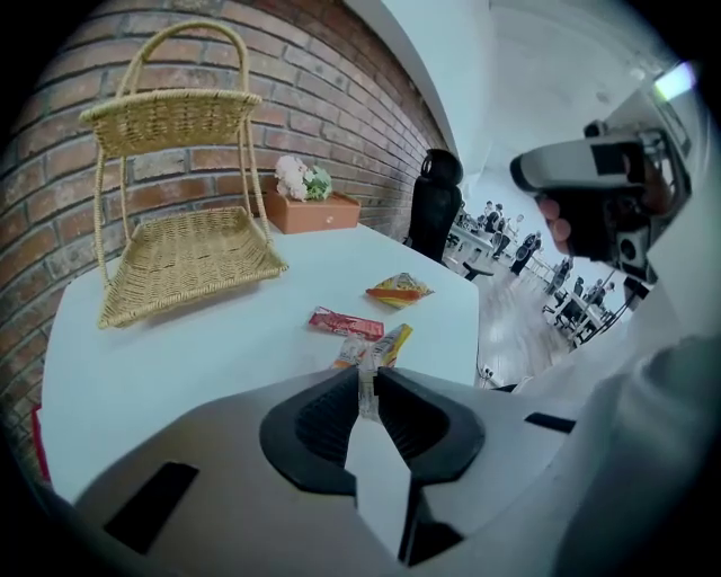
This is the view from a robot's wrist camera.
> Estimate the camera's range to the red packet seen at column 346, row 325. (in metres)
It's 0.201 metres away.
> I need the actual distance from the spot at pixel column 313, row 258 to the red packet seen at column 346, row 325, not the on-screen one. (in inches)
Best guess: 6.9 inches.
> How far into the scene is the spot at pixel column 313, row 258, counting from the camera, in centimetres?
I'd say 32.0 centimetres.
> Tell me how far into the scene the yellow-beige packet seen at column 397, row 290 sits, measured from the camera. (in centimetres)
I'd estimate 25.2 centimetres.
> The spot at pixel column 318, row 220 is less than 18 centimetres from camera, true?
no
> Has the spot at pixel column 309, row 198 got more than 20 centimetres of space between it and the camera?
yes
